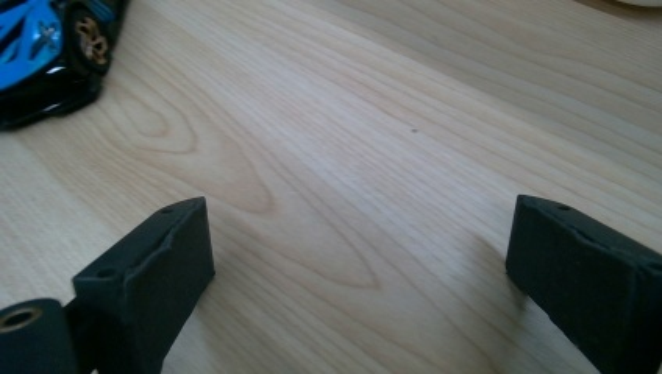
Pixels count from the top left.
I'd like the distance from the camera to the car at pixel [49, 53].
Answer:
114 mm.
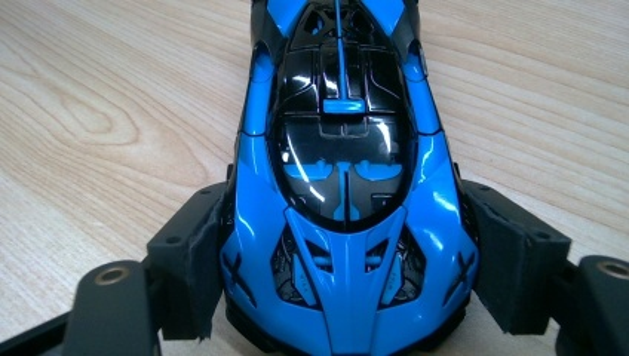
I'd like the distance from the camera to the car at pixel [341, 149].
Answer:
77 mm.
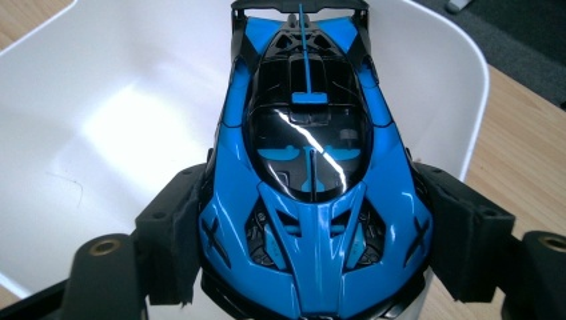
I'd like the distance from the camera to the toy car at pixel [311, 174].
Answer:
74 mm.
